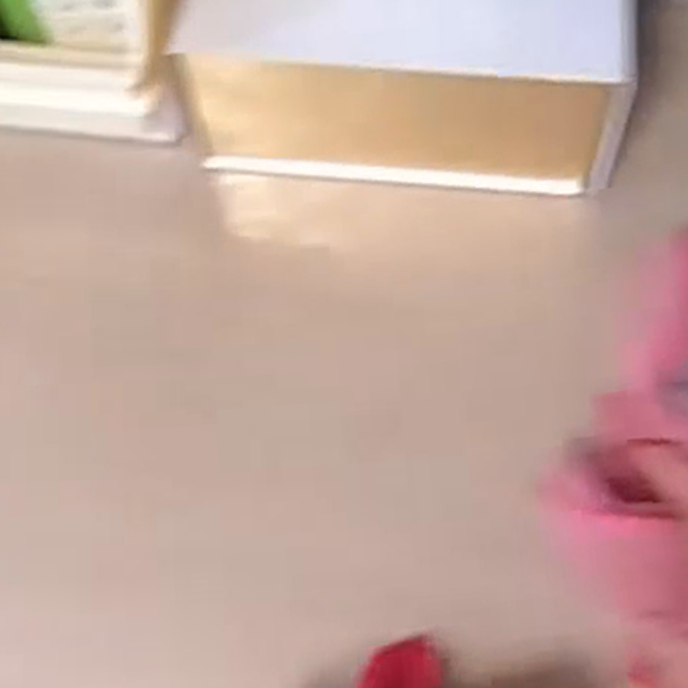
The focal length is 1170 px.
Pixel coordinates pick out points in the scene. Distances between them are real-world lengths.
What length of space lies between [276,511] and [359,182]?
0.158 meters

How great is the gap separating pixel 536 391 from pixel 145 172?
208 millimetres

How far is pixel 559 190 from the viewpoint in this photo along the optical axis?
1.774 feet

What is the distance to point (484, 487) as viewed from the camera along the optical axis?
54.8 centimetres

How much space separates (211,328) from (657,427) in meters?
0.203

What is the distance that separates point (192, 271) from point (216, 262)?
0.040 feet

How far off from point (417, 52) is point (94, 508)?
24.0 cm

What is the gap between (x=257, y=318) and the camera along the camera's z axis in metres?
0.551

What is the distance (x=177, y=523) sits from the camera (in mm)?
531

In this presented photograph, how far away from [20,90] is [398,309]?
0.200 meters

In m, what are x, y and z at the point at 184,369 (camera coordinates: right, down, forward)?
(-0.073, 0.011, 0.542)

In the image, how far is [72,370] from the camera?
1.712 feet

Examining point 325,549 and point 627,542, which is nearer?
point 627,542

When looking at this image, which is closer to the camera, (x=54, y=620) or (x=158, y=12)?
(x=158, y=12)

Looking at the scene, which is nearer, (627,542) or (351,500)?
(627,542)

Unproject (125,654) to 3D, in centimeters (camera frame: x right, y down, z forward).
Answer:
(-9.2, 12.9, 51.5)

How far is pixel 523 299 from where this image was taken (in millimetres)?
550

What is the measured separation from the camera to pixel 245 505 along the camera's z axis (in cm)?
54.0

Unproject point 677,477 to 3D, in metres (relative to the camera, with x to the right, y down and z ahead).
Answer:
(0.131, 0.051, 0.470)

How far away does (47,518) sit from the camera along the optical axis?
0.511 metres

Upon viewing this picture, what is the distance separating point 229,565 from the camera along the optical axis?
1.752ft
